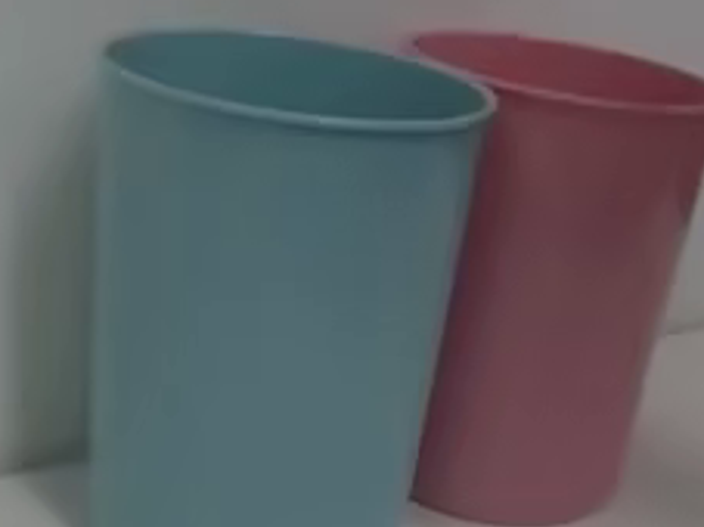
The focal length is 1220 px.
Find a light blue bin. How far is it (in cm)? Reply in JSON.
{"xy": [274, 277], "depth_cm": 43.6}
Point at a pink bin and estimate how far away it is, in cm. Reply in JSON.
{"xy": [584, 203], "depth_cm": 52.5}
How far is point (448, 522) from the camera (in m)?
0.594
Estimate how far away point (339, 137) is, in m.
0.415
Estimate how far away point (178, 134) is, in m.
0.421
